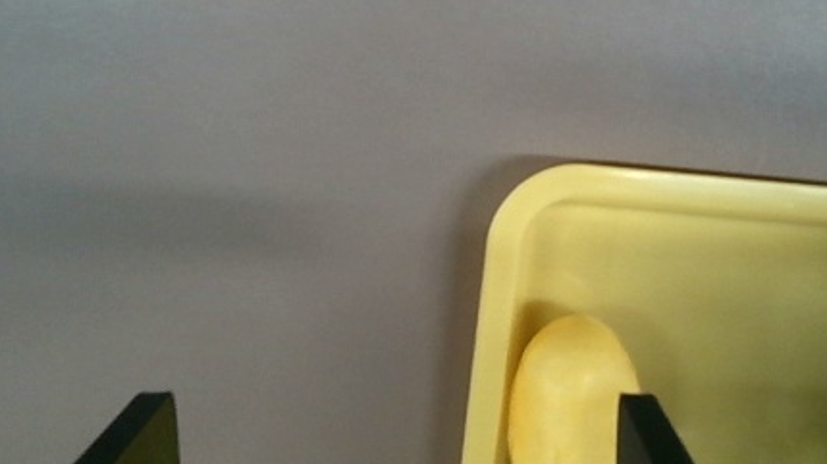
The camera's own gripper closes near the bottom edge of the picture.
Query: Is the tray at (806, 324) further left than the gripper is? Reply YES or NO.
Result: NO
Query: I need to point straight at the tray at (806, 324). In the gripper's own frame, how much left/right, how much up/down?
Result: You'd move 0.183 metres right and 0.033 metres down.
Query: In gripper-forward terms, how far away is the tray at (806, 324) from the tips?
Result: Around 0.189 metres forward.
